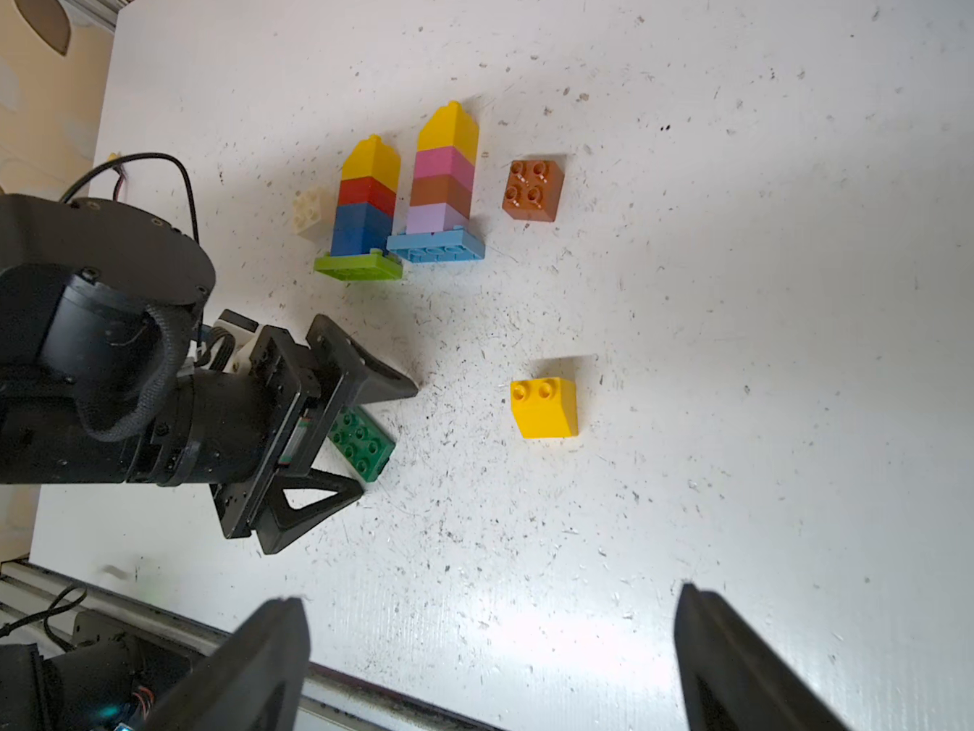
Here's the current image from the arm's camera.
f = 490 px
You're trying to reach the yellow slope brick at (546,408). Move left or right? Tell me briefly.
Answer:
Easy: right.
how far forward along the gripper's pointing direction is the yellow slope brick at (546,408) relative to the finger tips
Tell me briefly.
Answer:
About 0.174 m along the axis.
